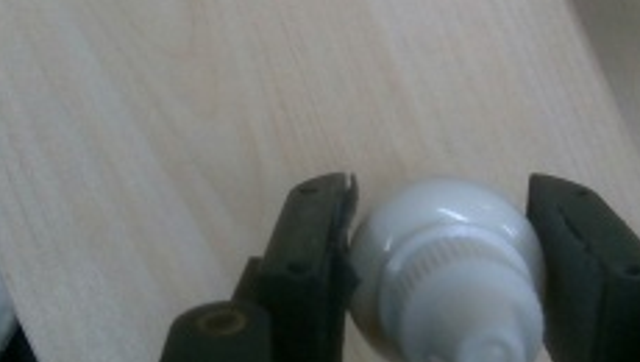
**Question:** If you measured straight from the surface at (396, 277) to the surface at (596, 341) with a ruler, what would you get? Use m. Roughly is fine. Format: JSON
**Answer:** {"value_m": 0.03}

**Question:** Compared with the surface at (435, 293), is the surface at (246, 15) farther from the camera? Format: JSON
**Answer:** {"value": true}

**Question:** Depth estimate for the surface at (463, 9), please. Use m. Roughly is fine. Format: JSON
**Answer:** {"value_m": 0.15}

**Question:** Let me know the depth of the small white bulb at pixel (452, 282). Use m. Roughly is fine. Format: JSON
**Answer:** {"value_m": 0.07}

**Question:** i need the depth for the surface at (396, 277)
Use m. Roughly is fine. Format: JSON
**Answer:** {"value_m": 0.08}

